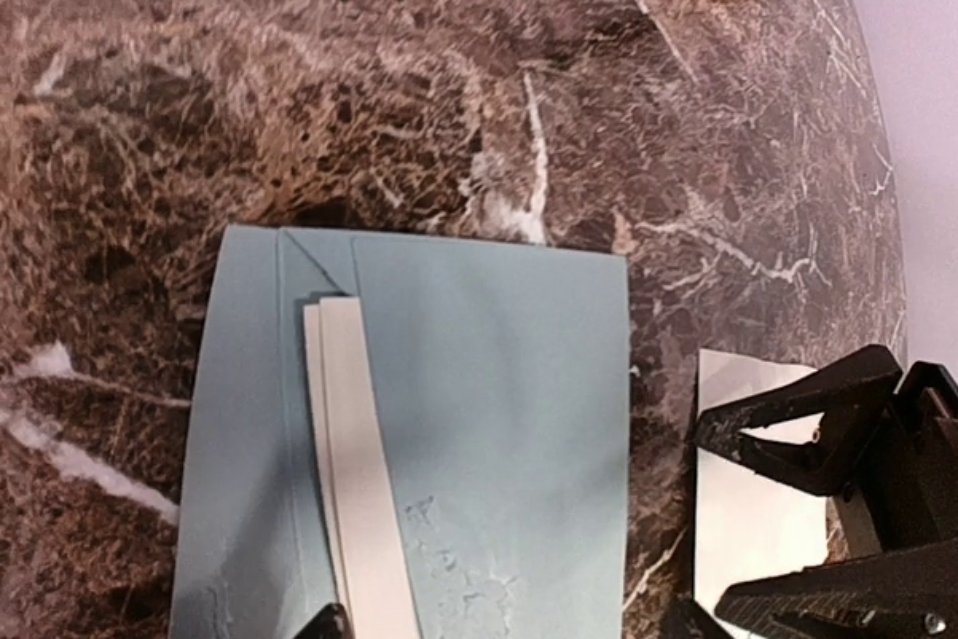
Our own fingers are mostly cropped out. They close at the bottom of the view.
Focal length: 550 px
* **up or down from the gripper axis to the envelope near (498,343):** up
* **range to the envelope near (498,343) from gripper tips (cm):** 7.2
